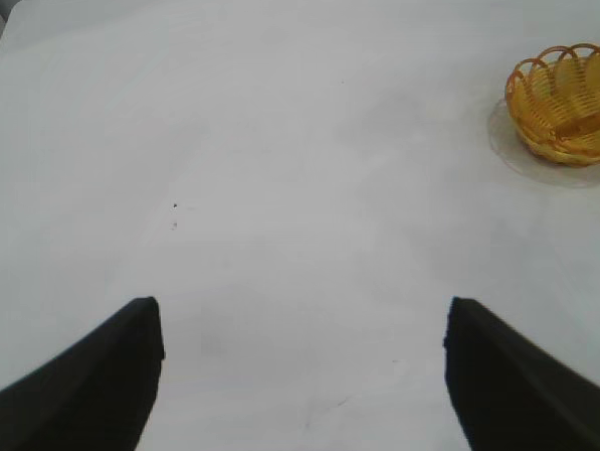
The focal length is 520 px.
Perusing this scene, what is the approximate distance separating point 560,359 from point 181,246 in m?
0.284

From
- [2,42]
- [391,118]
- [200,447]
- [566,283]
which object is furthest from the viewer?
[2,42]

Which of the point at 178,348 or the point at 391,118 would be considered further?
the point at 391,118

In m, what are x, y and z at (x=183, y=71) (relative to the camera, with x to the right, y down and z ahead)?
(-0.119, -0.157, 0.531)

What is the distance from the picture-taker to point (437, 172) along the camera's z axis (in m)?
0.443

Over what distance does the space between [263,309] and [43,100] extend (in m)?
0.323

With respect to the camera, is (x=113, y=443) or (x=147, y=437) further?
(x=147, y=437)

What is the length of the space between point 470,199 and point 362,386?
0.180 meters

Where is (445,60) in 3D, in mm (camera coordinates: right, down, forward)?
(148, -167, 526)

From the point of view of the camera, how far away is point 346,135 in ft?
1.550

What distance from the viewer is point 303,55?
538 mm

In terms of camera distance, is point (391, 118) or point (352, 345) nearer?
point (352, 345)

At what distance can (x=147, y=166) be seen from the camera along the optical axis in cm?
46.1

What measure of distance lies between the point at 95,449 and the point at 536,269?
0.364 metres

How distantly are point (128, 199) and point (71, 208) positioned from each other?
0.046 meters

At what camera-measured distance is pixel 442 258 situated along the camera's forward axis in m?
0.396

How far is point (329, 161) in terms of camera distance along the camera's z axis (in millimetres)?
456

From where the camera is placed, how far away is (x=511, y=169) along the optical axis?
1.449 ft

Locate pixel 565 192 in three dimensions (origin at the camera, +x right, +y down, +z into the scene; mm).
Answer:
(217, -27, 425)

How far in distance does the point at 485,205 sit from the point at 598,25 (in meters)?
0.280

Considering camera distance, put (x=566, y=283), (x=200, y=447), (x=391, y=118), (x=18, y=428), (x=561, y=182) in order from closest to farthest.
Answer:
(x=18, y=428) → (x=200, y=447) → (x=566, y=283) → (x=561, y=182) → (x=391, y=118)

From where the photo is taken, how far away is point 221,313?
37.9 cm

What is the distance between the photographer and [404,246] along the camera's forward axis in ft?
1.324
